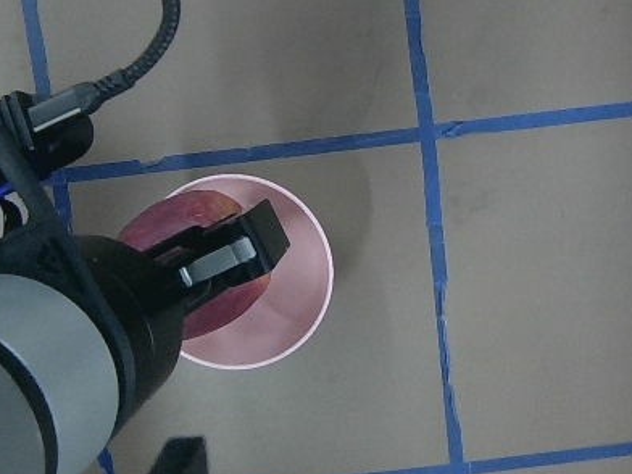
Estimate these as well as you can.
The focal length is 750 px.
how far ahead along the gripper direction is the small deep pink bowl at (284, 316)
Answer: 0.321m
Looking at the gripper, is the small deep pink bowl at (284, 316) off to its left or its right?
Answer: Left
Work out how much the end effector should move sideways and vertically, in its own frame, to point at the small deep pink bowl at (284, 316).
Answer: 0.074m to the left, then 0.064m down
